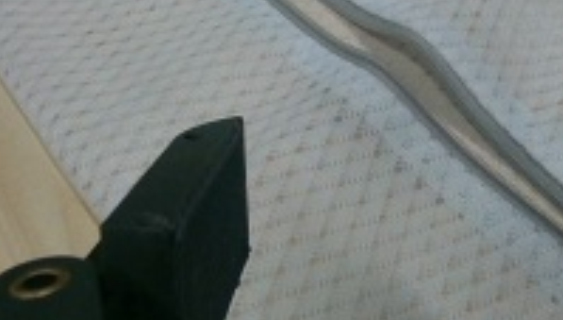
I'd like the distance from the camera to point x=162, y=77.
roughly 184 millimetres
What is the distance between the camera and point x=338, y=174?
roughly 161 millimetres
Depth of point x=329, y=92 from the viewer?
roughly 174 millimetres
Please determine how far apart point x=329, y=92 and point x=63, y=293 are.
roughly 117 millimetres
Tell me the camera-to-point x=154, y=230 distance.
roughly 70 millimetres
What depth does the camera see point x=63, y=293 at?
roughly 68 millimetres
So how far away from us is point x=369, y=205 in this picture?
roughly 155 millimetres
